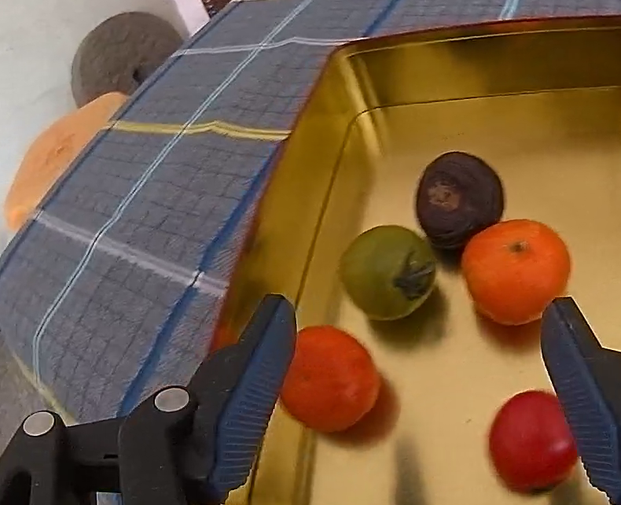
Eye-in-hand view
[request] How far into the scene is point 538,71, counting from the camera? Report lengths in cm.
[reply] about 22.1 centimeters
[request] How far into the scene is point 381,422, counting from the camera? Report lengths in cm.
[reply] about 17.1 centimeters
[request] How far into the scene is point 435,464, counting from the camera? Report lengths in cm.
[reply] about 15.4 centimeters
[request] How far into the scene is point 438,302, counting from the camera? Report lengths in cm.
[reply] about 19.0 centimeters
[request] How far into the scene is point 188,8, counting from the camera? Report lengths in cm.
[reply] about 165.3 centimeters
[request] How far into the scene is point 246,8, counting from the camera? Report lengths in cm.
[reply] about 47.2 centimeters
